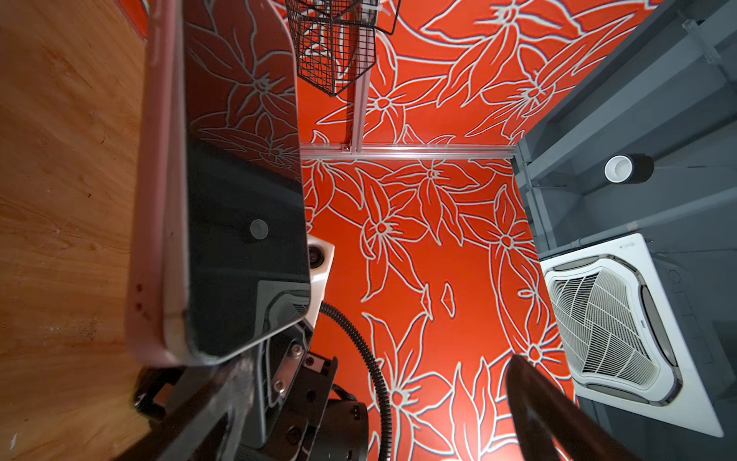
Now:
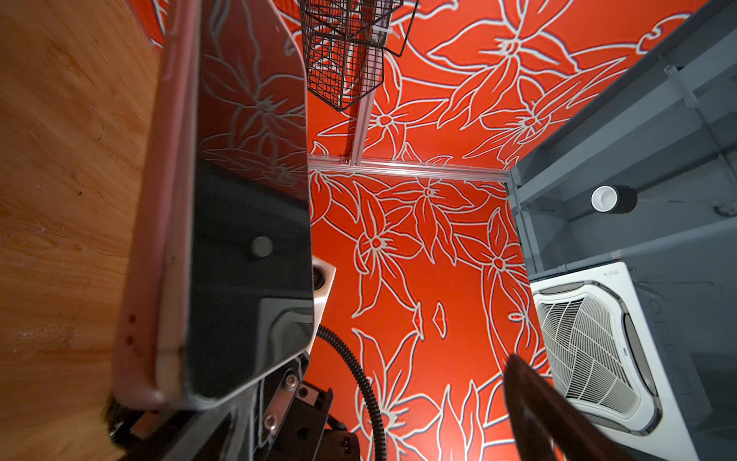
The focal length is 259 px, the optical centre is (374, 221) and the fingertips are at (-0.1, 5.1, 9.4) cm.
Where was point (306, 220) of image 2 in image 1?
[301, 203]
